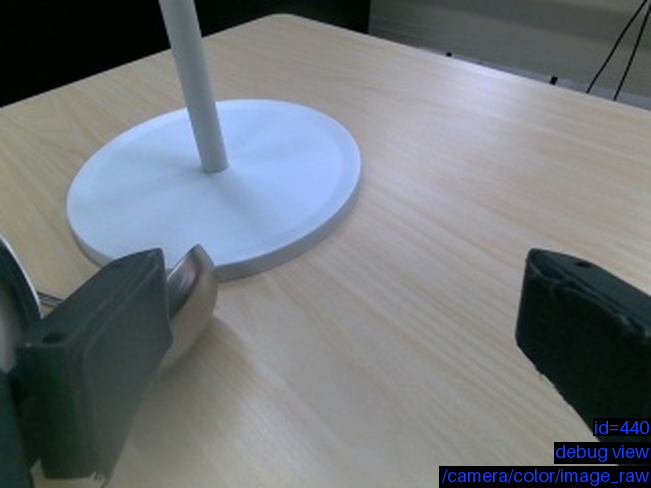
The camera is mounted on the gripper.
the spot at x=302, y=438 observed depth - 18.3 centimeters
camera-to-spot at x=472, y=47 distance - 139.3 centimeters
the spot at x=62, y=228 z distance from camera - 28.9 centimeters
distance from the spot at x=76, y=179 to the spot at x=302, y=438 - 24.9 centimeters
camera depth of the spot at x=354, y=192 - 29.1 centimeters
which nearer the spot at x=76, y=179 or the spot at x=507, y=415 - the spot at x=507, y=415
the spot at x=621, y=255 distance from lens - 25.3 centimeters
